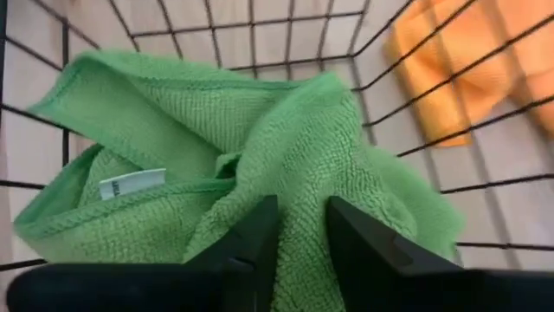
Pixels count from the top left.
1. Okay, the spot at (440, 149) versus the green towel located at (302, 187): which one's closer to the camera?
The green towel located at (302, 187).
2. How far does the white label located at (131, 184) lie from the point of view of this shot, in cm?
Approx. 11.2 cm.
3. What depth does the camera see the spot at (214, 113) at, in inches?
Approx. 4.4 in.
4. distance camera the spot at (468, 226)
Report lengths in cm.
Approx. 18.8 cm.
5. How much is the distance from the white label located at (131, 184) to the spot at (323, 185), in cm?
Approx. 7.6 cm.
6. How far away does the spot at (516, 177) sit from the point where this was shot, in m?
Approx. 0.199 m.
